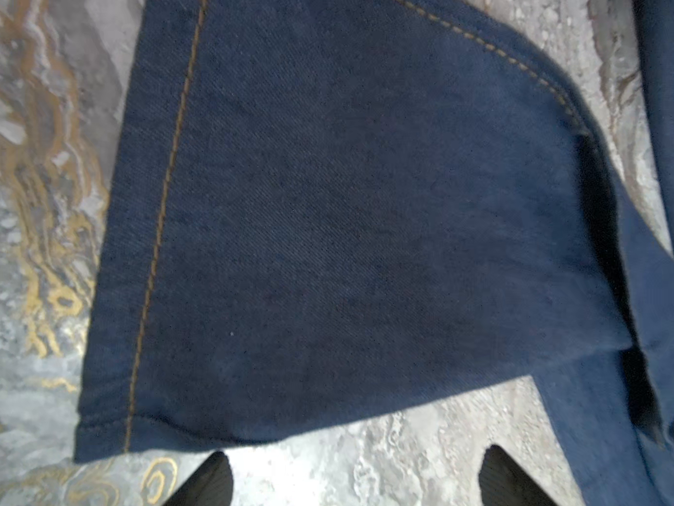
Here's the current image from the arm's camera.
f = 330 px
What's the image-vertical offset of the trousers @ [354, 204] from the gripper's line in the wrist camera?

Up: 58 millimetres

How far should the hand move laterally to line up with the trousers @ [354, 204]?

Right: 1 millimetre

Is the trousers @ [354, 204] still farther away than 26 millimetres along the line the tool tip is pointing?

Yes

